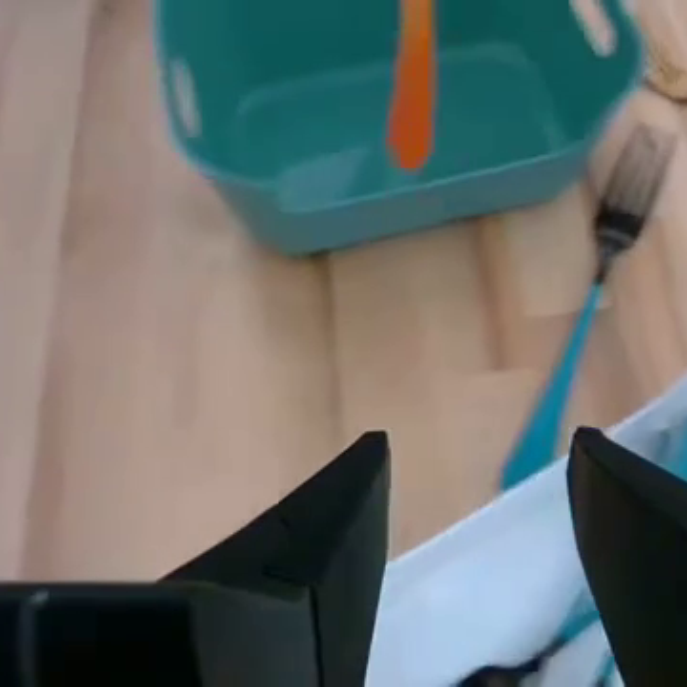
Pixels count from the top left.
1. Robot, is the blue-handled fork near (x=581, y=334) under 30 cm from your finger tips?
yes
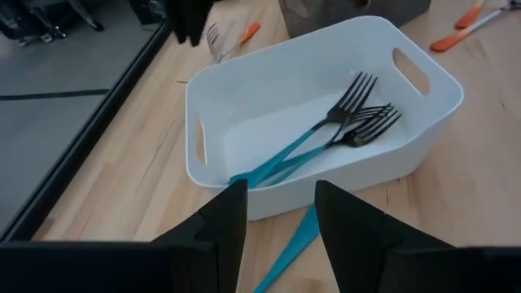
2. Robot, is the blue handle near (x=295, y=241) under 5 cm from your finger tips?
no
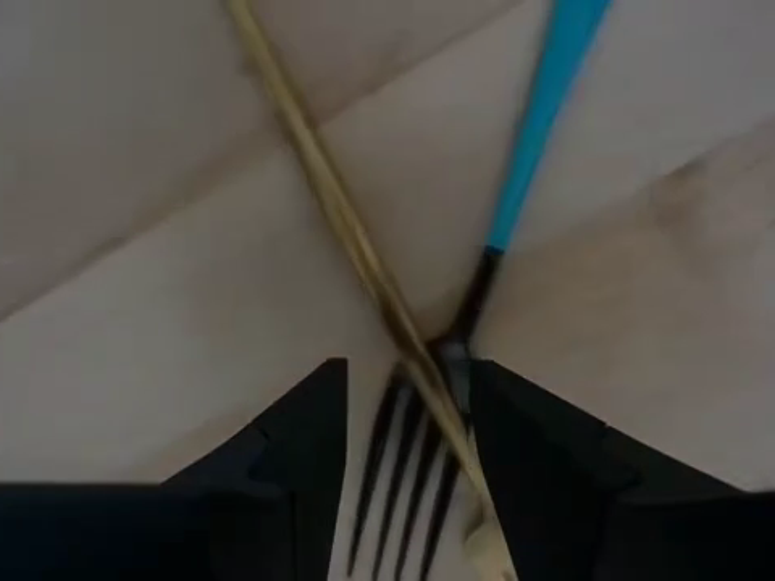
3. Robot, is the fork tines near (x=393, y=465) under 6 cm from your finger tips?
yes
